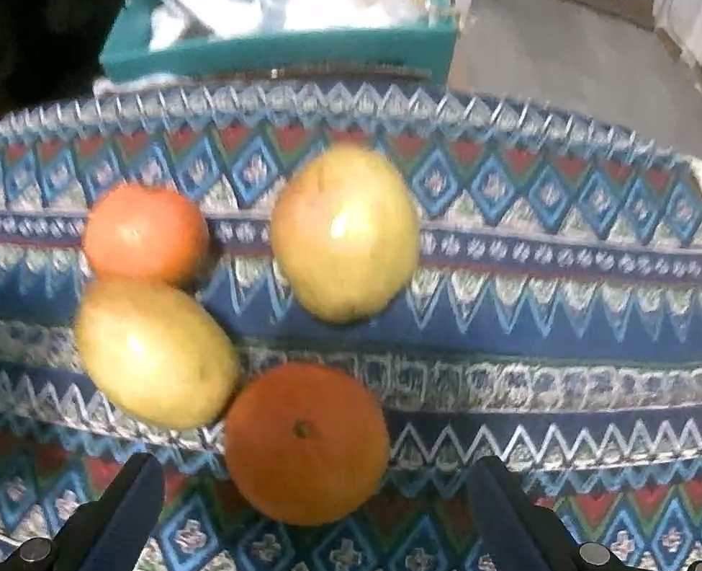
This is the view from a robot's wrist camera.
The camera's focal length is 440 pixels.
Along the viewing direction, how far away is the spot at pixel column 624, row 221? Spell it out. Twenty-five centimetres.
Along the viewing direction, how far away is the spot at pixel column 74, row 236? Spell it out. Twenty-four centimetres.
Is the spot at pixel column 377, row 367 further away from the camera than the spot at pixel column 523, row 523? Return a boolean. True
